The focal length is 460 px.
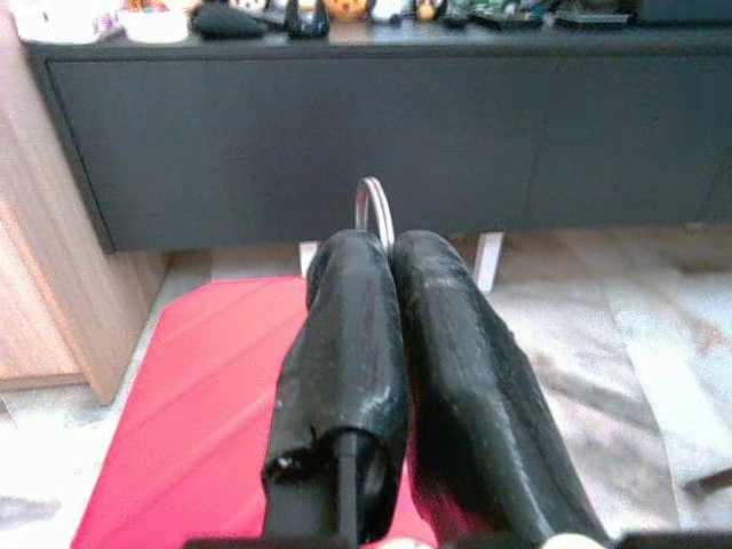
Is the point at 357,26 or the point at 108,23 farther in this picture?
the point at 357,26

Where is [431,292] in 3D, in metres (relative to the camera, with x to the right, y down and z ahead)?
(0.011, 0.004, 0.068)

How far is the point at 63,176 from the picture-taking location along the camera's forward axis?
73.9 centimetres

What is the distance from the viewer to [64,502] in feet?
2.288

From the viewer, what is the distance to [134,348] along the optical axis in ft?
3.090

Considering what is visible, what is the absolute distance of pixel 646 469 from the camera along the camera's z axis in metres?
0.735

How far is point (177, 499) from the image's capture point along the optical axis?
0.243 meters

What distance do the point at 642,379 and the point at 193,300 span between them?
87.3 cm

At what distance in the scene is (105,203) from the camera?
792 millimetres

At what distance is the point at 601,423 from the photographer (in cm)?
80.5

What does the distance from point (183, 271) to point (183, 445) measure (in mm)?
980

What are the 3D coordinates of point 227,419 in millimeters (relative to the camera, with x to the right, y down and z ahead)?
(-82, 95, 285)

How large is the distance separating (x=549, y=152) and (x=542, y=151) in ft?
0.047

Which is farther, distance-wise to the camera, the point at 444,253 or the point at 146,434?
the point at 146,434

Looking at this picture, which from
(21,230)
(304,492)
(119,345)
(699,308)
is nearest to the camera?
(304,492)

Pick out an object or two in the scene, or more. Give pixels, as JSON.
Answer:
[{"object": "key ring", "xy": [378, 206]}]

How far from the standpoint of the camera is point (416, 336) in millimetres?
64

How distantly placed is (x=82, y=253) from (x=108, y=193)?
0.109 meters
